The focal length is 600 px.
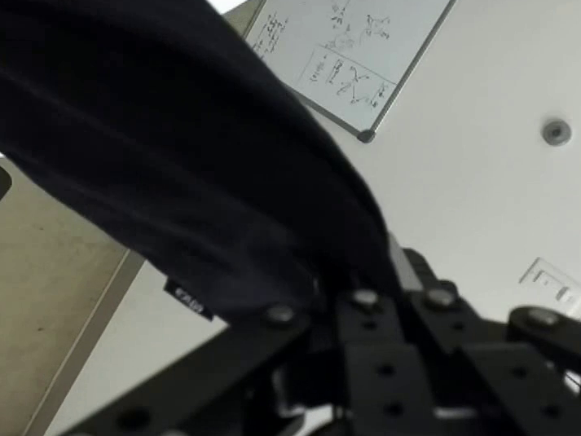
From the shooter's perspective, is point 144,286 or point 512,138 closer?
point 512,138

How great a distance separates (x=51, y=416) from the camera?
2.556m

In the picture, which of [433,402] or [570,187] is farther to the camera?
[570,187]

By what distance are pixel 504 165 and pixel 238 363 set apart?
1.501m

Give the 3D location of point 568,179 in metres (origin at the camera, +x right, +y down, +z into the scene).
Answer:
(0.636, -0.089, 1.416)

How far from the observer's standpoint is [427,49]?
1.626 metres

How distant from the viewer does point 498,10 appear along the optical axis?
151.1cm

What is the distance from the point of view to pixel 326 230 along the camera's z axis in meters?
0.156

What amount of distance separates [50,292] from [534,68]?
1.743 metres

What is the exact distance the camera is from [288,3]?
189.9 cm

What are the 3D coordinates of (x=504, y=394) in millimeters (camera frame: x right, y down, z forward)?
(33, 27, 96)

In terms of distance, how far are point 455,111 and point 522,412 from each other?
5.131 ft

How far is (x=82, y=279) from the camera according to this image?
87.51 inches

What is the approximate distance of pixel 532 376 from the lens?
10.0cm

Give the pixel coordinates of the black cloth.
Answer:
[123,99]

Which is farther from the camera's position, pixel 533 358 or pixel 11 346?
pixel 11 346

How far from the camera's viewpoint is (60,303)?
2.229m

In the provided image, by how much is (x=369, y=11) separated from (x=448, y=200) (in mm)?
584
